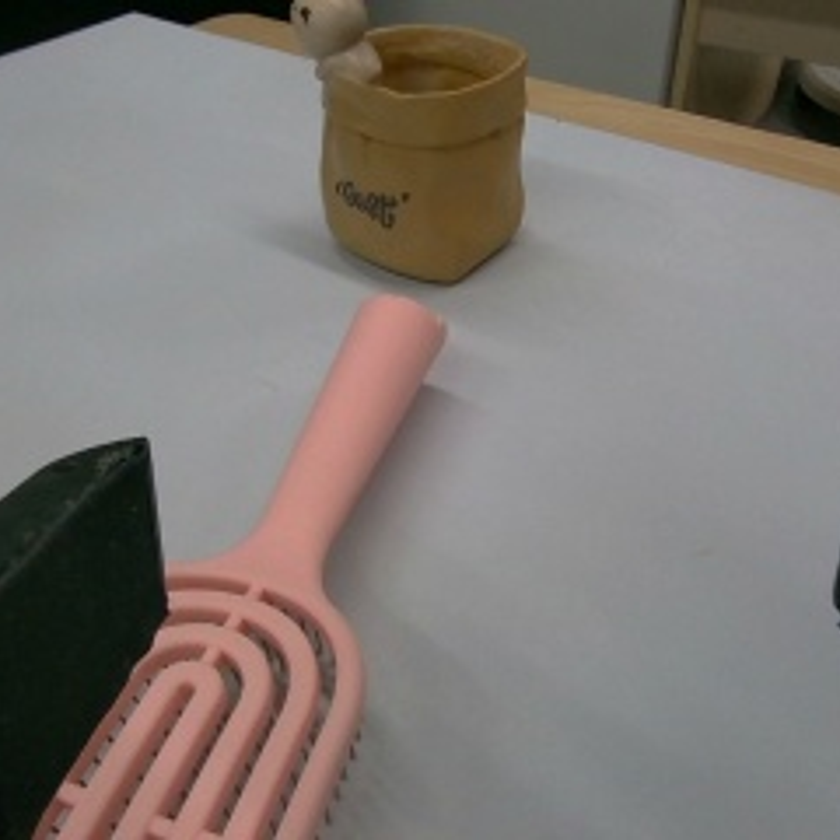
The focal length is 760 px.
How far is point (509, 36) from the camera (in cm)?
147.5
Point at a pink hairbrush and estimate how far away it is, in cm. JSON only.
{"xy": [222, 743], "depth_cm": 14.1}
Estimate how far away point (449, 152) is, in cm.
26.9
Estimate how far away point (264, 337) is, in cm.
28.7
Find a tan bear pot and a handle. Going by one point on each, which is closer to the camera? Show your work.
Tan bear pot: pixel (421, 127), depth ≈ 26.2 cm
Handle: pixel (397, 334), depth ≈ 23.3 cm
Depths: 23.3 < 26.2
Closer: handle
